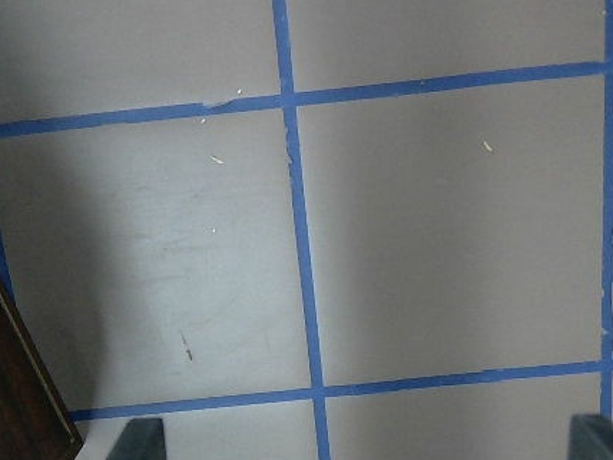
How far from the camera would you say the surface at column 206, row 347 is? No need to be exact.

540 mm

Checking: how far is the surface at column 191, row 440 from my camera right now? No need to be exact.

556 mm

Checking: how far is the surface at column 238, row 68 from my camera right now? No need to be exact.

498 mm

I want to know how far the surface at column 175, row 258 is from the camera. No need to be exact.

527 mm

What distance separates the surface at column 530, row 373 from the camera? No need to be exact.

540 mm

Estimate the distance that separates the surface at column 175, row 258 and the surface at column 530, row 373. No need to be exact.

302 mm

